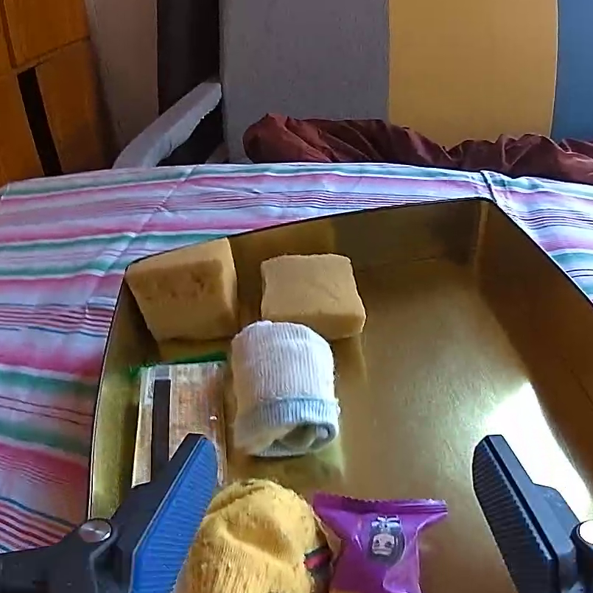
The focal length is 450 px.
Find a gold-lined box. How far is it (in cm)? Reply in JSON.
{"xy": [575, 319], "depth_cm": 25.1}
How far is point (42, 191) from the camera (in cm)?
51.7
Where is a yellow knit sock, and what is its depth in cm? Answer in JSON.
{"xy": [251, 561], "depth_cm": 13.8}
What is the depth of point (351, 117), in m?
0.919
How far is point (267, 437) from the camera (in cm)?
21.3
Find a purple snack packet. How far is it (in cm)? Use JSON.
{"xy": [384, 554], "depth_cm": 15.4}
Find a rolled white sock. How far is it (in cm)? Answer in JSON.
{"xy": [288, 386], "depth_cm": 21.7}
